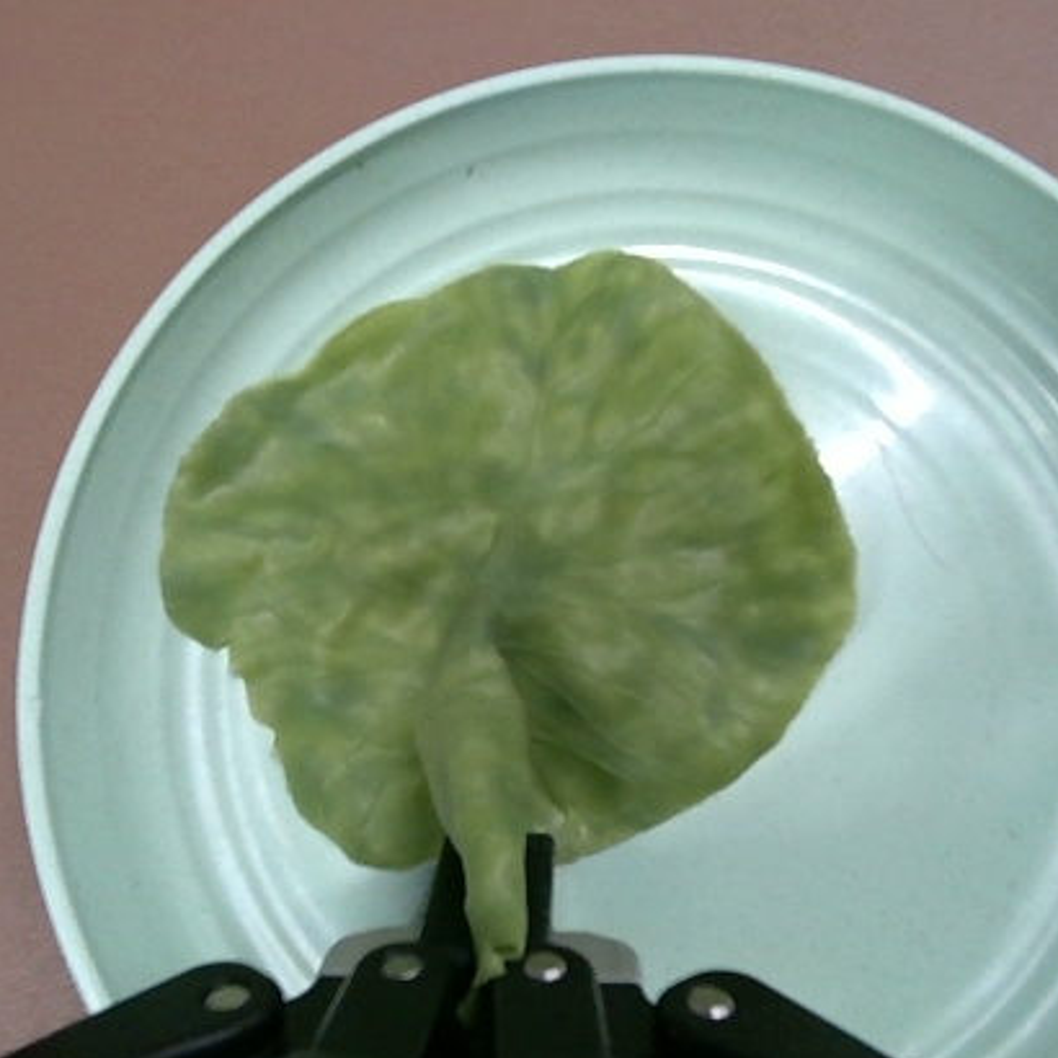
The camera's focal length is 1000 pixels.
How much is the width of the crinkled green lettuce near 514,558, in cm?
10.1

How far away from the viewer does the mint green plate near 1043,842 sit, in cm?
15.7

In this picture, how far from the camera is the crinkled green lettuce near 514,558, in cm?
16.0

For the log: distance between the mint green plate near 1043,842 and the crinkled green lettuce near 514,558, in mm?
95

